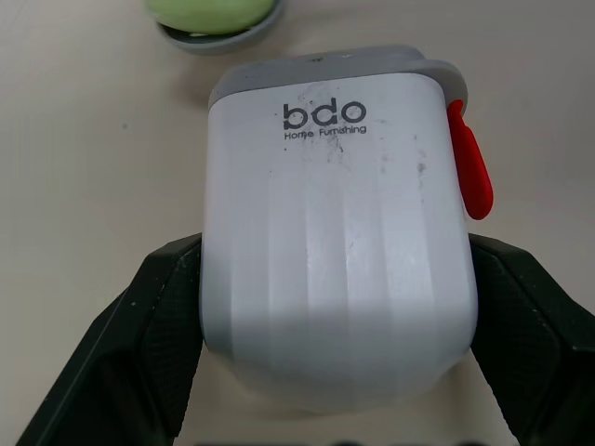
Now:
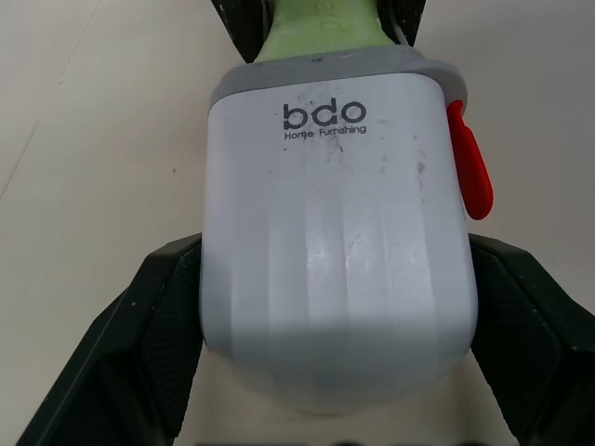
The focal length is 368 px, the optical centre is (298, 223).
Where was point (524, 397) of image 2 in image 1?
on the gripper
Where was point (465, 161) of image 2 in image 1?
on the gripper
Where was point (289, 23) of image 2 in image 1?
out of view
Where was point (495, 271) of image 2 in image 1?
on the gripper
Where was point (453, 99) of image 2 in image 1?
on the gripper
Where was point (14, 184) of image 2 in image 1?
out of view
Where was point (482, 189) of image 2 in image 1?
on the gripper
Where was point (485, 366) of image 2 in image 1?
on the gripper
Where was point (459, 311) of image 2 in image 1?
moved
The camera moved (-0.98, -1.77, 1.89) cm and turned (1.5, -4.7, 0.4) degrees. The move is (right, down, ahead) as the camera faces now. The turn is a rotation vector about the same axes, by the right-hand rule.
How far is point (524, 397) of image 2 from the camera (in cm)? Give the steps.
Same point in image 1: it moves with the camera, so can't triangulate
Estimated depth ≈ 6.5 cm
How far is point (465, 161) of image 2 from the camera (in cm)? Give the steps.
Same point in image 1: it moves with the camera, so can't triangulate
Estimated depth ≈ 9.6 cm
